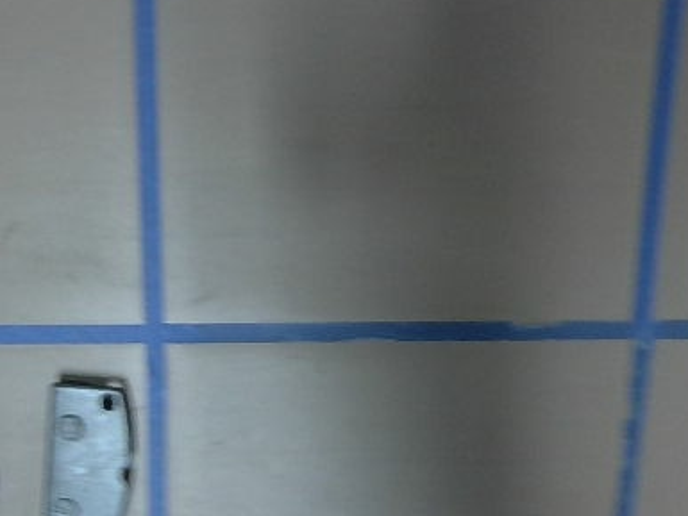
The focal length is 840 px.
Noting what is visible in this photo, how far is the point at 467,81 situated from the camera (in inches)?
15.69

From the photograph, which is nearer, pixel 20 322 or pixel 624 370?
pixel 20 322

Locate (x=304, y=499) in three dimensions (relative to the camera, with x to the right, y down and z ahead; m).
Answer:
(-0.021, 0.127, 0.440)

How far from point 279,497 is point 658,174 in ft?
0.819

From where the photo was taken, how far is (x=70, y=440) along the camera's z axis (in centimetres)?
41.1

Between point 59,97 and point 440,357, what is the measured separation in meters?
0.227

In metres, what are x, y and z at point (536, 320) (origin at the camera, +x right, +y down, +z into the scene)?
(0.096, 0.031, 0.429)

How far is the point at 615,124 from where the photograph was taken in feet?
1.341

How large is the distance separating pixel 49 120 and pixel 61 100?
0.037 ft

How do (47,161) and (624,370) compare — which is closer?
(47,161)

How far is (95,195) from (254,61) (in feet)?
0.328

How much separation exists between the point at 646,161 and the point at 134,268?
25.3 cm

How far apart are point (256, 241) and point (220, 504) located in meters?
0.143

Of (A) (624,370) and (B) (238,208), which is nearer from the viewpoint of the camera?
(B) (238,208)

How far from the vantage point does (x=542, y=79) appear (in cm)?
40.1

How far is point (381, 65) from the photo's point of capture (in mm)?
393

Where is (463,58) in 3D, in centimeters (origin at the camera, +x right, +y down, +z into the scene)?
(5.5, -9.3, 39.6)

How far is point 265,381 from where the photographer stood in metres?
0.424

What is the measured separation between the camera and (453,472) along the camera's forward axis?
0.444 meters

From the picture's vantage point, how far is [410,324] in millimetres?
424

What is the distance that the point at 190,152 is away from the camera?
0.396 m
